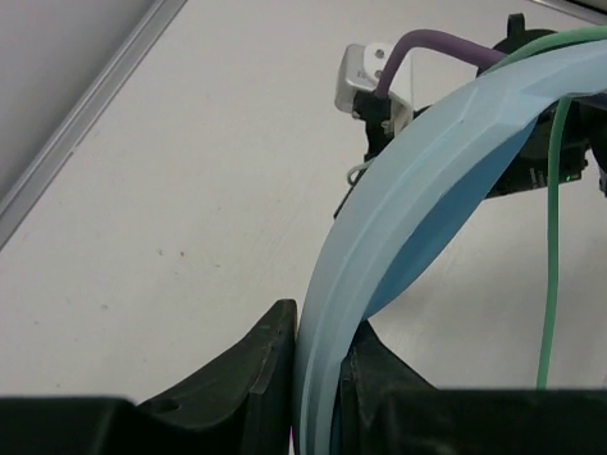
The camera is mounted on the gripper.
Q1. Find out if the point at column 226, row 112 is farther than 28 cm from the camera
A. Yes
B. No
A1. A.

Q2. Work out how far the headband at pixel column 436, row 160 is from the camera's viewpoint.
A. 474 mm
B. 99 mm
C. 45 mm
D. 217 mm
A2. B.

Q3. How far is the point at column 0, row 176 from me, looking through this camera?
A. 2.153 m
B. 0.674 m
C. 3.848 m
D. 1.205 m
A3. B.

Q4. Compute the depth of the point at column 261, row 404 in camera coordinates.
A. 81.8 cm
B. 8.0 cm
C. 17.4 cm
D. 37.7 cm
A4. B.

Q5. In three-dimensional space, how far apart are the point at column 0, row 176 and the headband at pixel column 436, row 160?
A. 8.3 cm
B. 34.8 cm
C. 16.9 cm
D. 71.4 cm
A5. D.

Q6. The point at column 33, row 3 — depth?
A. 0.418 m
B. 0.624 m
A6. B.

